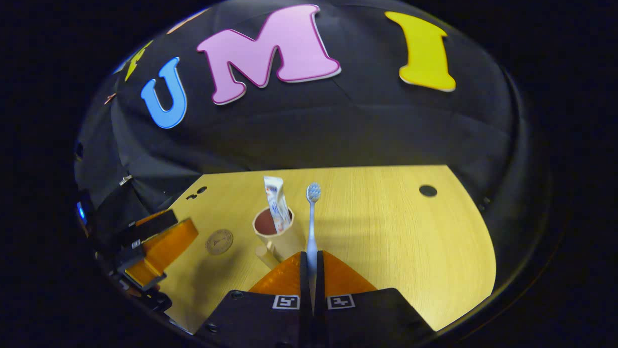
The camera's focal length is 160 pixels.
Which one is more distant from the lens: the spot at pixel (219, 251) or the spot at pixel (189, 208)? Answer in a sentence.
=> It would be the spot at pixel (189, 208).
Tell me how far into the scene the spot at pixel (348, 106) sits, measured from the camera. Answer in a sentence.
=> It's about 35.6 cm away.
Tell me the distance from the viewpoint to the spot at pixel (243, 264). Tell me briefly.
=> Close to 27.4 cm.
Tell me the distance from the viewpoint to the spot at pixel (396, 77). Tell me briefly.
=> About 26.8 cm.
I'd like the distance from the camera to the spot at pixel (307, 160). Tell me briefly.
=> Close to 52.2 cm.
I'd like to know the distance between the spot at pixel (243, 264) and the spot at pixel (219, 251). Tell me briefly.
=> Looks like 8.6 cm.
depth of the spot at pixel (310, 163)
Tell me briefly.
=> About 53.1 cm from the camera.
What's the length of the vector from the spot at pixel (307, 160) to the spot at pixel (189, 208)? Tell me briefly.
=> Around 51.2 cm.
